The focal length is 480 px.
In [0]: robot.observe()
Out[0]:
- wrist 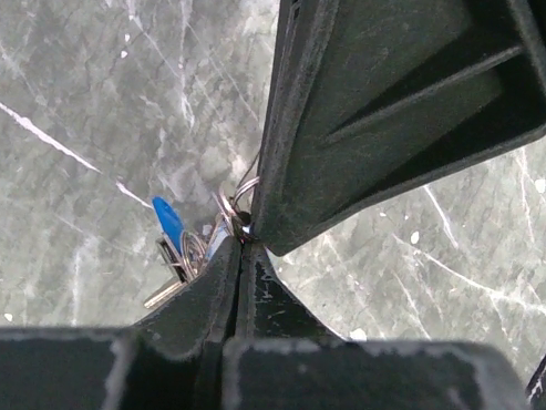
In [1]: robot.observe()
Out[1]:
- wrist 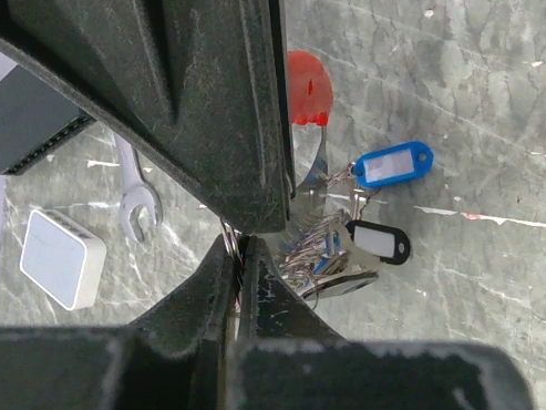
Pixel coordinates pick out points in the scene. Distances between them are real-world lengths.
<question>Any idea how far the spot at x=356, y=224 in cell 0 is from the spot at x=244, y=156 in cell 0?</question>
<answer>It's about 8.8 centimetres.</answer>
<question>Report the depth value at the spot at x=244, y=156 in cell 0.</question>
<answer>31.0 centimetres from the camera.</answer>
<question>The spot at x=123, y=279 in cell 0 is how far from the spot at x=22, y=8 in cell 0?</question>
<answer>Roughly 17.7 centimetres in a straight line.</answer>
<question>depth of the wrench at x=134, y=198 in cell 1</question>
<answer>Close to 41.7 centimetres.</answer>
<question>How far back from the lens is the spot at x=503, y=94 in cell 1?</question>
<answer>Looks like 26.0 centimetres.</answer>
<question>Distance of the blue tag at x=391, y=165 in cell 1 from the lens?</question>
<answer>It's about 28.6 centimetres away.</answer>
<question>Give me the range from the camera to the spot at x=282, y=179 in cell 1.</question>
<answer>11.0 centimetres from the camera.</answer>
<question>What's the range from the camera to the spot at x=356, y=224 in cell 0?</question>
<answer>Approximately 32.5 centimetres.</answer>
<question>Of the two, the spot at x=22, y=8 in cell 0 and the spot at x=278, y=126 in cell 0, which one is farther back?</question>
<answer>Looks like the spot at x=22, y=8 in cell 0.</answer>
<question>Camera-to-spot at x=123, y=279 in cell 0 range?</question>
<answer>Its depth is about 29.6 centimetres.</answer>
